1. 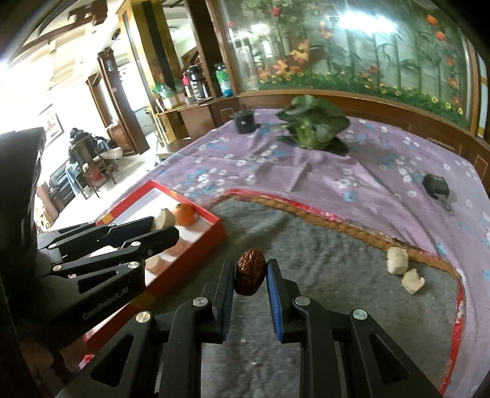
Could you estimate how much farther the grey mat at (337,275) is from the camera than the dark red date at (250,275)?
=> 2.5 inches
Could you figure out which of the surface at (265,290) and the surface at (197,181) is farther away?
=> the surface at (197,181)
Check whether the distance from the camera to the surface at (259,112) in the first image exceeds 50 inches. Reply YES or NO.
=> NO
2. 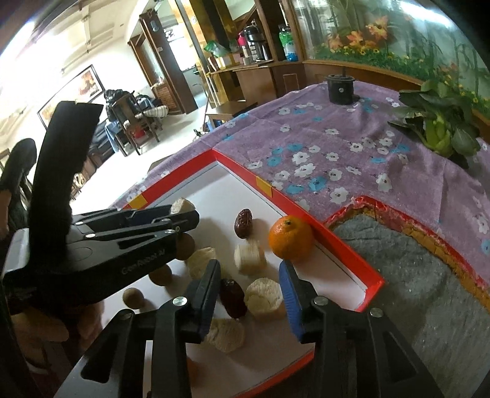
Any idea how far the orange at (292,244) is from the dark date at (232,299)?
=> 2.2 inches
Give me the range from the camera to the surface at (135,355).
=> 2.0 inches
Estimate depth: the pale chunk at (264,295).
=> 4.5 inches
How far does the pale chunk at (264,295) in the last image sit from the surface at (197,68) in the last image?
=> 90.5 inches
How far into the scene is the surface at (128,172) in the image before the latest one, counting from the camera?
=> 104.7 inches
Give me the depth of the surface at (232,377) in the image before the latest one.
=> 4.9 inches
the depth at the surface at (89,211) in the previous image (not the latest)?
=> 82.9 inches
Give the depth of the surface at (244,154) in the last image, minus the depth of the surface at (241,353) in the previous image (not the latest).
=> 5.1 inches
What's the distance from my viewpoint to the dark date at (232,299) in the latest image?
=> 4.7 inches
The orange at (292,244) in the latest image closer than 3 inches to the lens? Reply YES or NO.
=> NO
